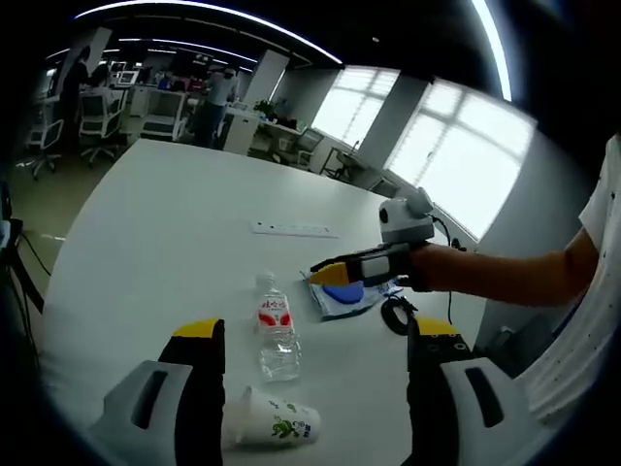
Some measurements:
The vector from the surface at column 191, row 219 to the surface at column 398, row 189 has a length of 2.79 m.
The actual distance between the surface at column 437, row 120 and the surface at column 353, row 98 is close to 1.91 m.
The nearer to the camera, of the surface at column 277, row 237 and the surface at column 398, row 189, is the surface at column 277, row 237.
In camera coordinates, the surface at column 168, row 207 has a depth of 0.39 m.
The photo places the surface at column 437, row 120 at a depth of 2.21 m.
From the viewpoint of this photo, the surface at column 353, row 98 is 3.44 m away.
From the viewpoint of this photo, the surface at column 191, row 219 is 0.40 m away.
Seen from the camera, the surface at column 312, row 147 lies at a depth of 3.05 m.
